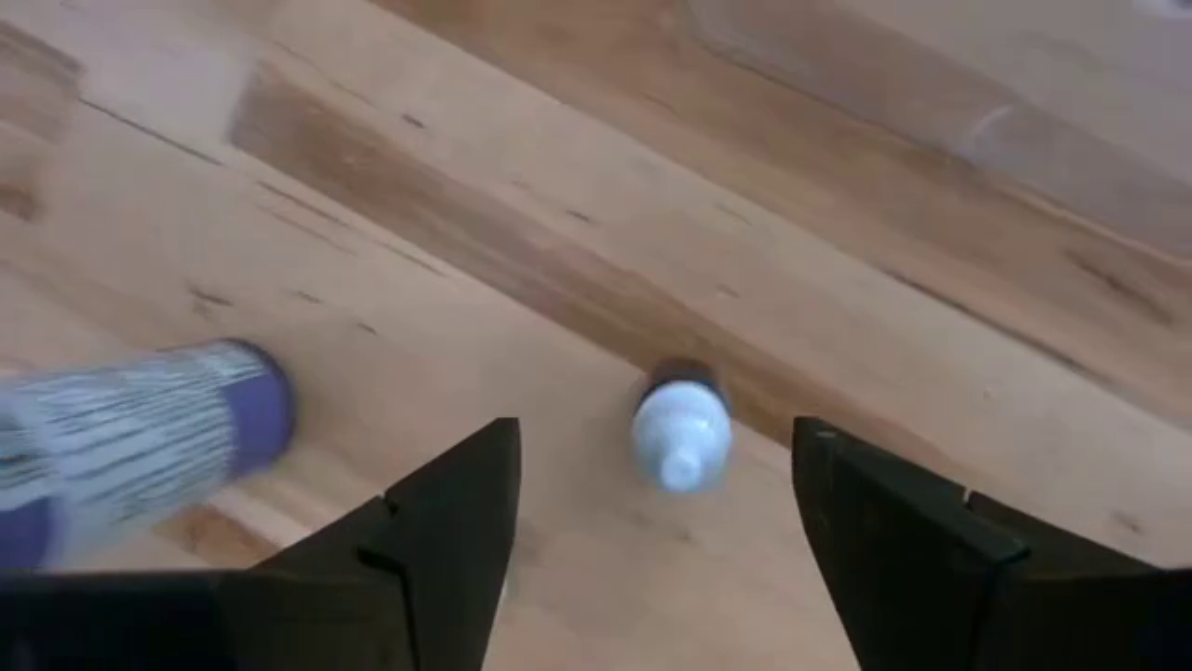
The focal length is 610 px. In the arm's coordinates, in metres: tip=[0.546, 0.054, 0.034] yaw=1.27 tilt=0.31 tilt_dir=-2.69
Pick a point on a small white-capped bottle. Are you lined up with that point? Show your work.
Small white-capped bottle: at (680, 420)
Where the gripper would land: (663, 439)
Error right in the picture: about 0.003 m
Error up in the picture: about 0.006 m
Picture right, in the arm's axes = (cos(yaw), sin(yaw)) = (cos(1.27), sin(1.27)) = (0.296, 0.955)
Picture up, in the arm's axes = (-sin(yaw), cos(yaw)) = (-0.955, 0.296)
Move = error right * picture right + error up * picture up = 0.003 * (0.296, 0.955) + 0.006 * (-0.955, 0.296) = (-0.005, 0.005) m
Goal = tip + move = (0.546, 0.054) + (-0.005, 0.005) = (0.541, 0.059) m
Distance to move = sqrt((-0.005)^2 + 0.005^2) = 0.007 m
Lined up (within 0.02 m)? 0.007 < 0.02, so yes
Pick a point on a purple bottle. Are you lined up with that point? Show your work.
Purple bottle: at (131, 437)
Where the gripper would land: (663, 439)
Error right in the picture: about -0.093 m
Error up in the picture: about 0.000 m
Picture right, in the arm's axes = (cos(yaw), sin(yaw)) = (cos(1.27), sin(1.27)) = (0.296, 0.955)
Picture up, in the arm's axes = (-sin(yaw), cos(yaw)) = (-0.955, 0.296)
Move = error right * picture right + error up * picture up = -0.093 * (0.296, 0.955) + 0.000 * (-0.955, 0.296) = (-0.028, -0.089) m
Goal = tip + move = (0.546, 0.054) + (-0.028, -0.089) = (0.518, -0.035) m
Distance to move = sqrt((-0.028)^2 + (-0.089)^2) = 0.093 m
Lined up (within 0.02 m)? 0.093 >= 0.02, so no
